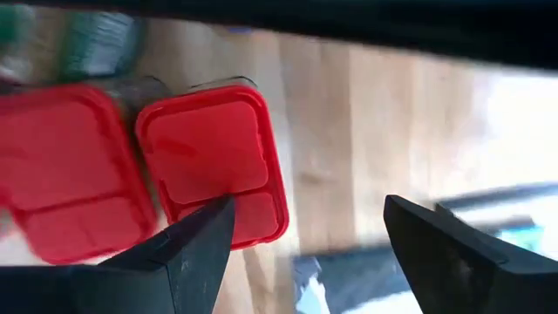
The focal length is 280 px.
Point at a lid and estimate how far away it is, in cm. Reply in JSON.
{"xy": [74, 194], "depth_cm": 10.4}
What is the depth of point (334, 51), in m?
0.177
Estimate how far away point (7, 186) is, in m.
0.099
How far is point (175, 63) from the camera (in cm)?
16.6
